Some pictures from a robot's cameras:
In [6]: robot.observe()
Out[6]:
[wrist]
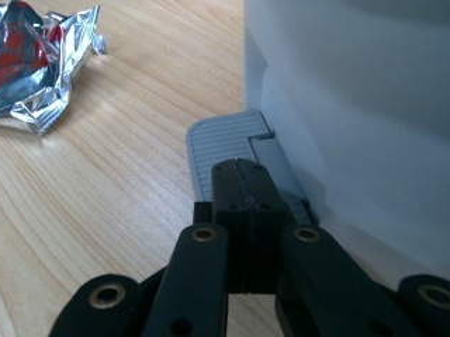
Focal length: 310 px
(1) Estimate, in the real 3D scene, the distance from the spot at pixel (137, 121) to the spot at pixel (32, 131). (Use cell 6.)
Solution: 6.3 cm
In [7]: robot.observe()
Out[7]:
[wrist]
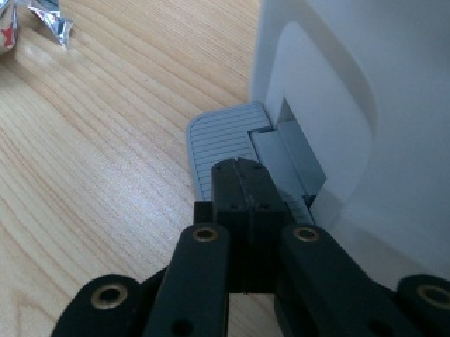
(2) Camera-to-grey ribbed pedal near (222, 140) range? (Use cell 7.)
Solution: 13.1 cm
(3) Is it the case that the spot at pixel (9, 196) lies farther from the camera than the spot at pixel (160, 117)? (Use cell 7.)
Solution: no
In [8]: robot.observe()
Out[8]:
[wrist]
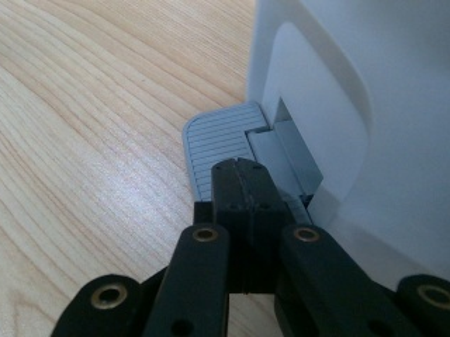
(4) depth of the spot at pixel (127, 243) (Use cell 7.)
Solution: 11.4 cm
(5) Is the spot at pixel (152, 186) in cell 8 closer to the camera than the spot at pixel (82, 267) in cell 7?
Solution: no
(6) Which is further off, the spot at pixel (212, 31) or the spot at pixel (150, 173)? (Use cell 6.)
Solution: the spot at pixel (212, 31)
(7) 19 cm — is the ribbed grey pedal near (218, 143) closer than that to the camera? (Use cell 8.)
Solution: yes
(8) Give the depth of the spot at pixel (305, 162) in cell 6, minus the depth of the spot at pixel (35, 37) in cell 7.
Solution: -9.6 cm
